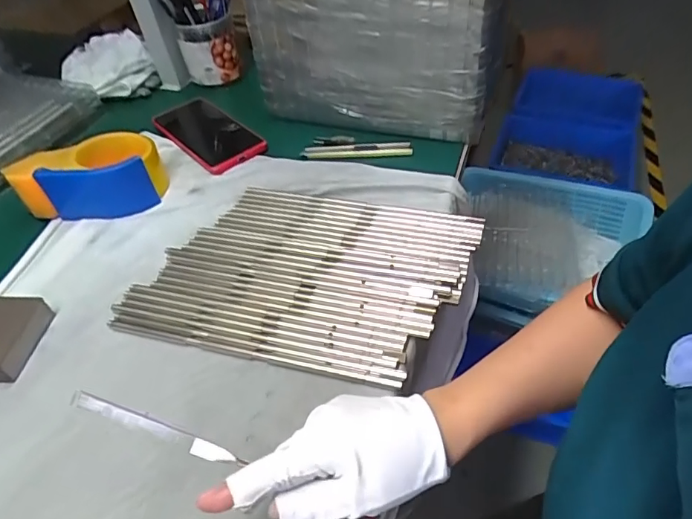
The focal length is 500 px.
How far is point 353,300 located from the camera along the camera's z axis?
424 millimetres

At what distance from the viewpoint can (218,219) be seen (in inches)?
20.48

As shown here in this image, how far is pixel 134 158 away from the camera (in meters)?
0.512

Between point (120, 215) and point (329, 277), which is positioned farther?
point (120, 215)

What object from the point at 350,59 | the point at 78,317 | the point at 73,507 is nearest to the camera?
the point at 73,507

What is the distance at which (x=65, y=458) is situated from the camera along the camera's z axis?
0.362 metres

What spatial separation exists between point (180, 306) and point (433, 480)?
0.263 m

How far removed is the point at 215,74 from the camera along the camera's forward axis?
2.252ft

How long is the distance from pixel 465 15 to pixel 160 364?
1.297 ft

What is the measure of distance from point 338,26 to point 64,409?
1.357 feet

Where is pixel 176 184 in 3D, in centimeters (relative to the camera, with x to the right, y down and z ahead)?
(-18.5, -8.3, 57.0)

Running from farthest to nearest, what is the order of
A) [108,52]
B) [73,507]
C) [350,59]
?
1. [108,52]
2. [350,59]
3. [73,507]

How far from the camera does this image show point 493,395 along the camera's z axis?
329 millimetres

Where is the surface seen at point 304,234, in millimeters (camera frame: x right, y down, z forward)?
(-39, -24, 488)

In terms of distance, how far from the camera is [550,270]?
75.0 cm

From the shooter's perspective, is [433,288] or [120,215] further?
[120,215]

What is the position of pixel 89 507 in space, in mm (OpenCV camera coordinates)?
(-165, 160, 339)

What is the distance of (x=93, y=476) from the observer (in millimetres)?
351

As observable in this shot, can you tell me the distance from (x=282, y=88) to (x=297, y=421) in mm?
399

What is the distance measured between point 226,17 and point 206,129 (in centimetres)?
16.9

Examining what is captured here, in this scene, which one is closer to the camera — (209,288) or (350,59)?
(209,288)

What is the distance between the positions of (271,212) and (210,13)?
0.313 meters

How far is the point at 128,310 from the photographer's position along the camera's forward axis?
1.479 ft
